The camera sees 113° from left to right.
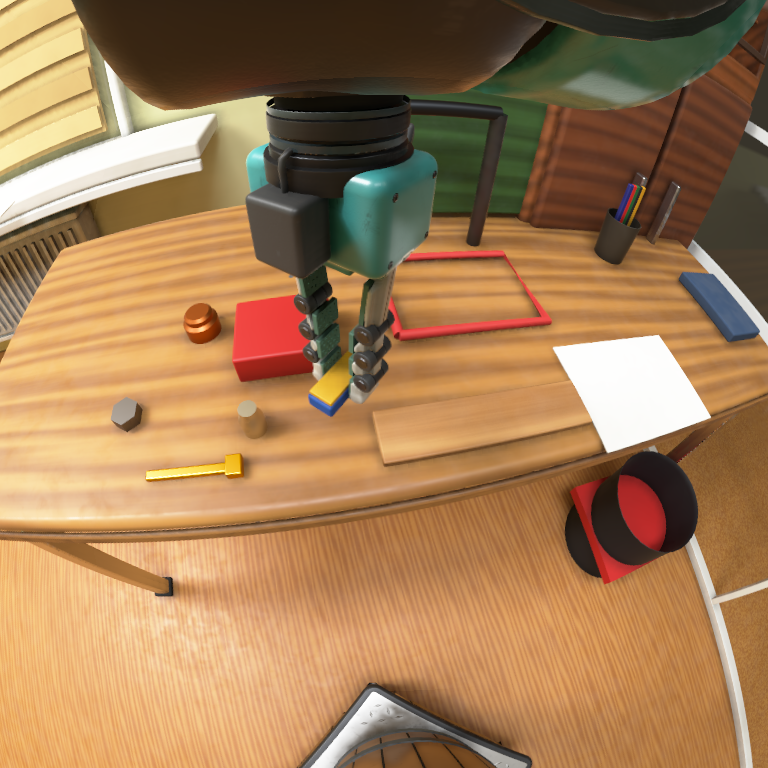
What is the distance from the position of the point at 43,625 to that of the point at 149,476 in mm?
1161

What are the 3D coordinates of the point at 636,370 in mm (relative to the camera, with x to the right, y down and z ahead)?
(397, -21, 526)

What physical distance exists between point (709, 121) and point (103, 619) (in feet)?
6.985

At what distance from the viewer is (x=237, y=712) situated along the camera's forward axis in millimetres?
738

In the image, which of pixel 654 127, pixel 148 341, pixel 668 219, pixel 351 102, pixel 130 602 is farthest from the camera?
pixel 130 602

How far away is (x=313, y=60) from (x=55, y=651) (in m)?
1.540

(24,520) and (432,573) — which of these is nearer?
(24,520)

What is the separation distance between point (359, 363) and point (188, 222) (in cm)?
72.1

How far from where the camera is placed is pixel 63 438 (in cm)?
41.3

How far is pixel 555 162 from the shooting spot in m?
0.636

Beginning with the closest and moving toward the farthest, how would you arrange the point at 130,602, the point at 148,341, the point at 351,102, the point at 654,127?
the point at 351,102
the point at 148,341
the point at 654,127
the point at 130,602

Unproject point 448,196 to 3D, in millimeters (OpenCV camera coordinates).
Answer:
(129, -374, 712)

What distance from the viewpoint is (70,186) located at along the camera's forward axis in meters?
0.676

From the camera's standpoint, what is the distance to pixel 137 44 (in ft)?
0.077

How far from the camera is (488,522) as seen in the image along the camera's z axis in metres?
1.119

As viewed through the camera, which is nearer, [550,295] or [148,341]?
[148,341]

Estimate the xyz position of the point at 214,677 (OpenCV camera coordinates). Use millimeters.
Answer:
(-466, 807, 791)

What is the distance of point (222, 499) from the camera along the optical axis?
15.36 inches

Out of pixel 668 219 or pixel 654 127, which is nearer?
pixel 654 127

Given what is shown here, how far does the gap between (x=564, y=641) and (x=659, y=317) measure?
922mm

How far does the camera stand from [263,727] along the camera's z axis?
28.37 inches

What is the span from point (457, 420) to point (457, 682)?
2.819 ft

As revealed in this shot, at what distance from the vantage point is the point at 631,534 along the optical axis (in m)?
0.788
